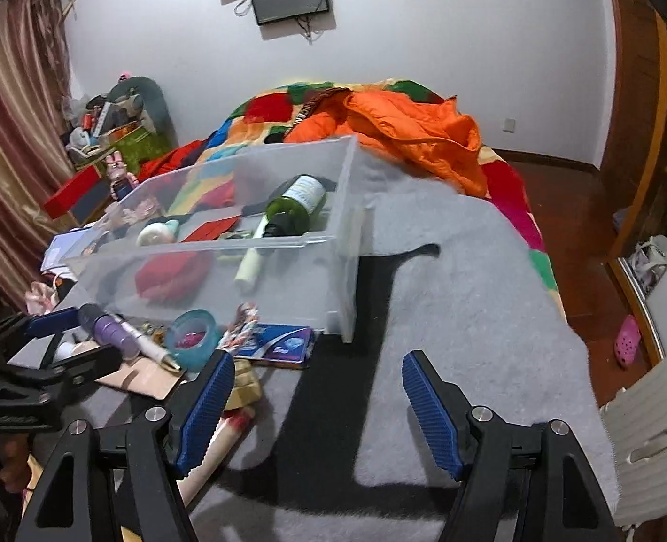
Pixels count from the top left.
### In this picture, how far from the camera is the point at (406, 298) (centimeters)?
I'd say 18.7 cm.

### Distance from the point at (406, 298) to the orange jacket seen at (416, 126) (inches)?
Straight line: 14.6 in.

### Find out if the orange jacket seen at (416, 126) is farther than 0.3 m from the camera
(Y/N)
Y.

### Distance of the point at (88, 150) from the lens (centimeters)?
Depth: 126.1 cm.

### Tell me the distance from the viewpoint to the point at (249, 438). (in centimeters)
12.9 cm, roughly.

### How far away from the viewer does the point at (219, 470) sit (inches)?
Depth: 4.5 in.

